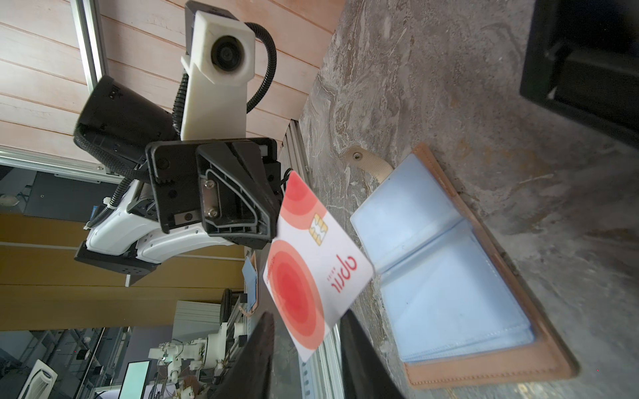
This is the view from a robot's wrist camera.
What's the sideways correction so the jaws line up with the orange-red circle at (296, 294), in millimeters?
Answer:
6mm left
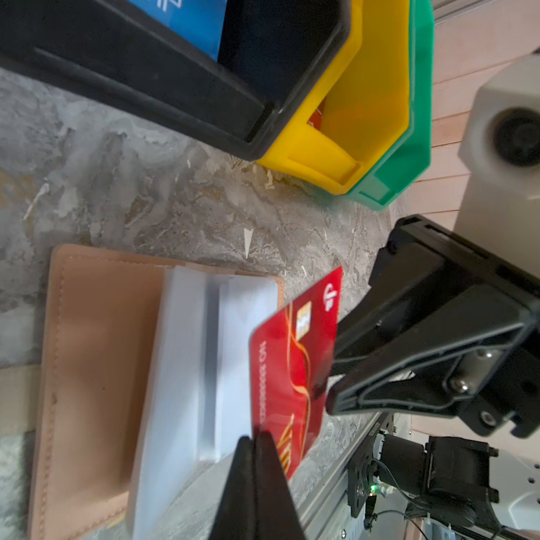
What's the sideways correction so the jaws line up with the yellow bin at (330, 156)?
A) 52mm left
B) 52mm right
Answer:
B) 52mm right
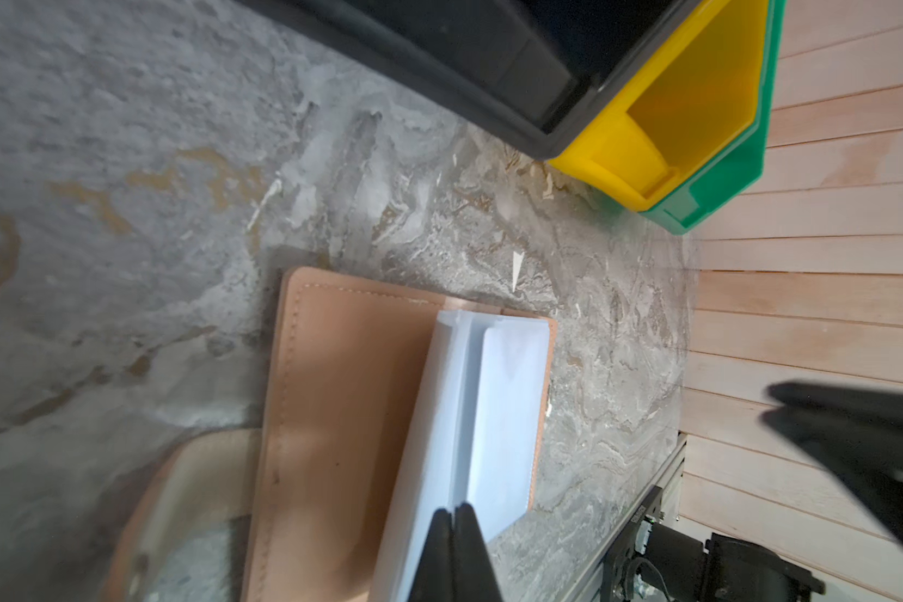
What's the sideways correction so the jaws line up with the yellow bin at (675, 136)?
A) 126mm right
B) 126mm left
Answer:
A) 126mm right
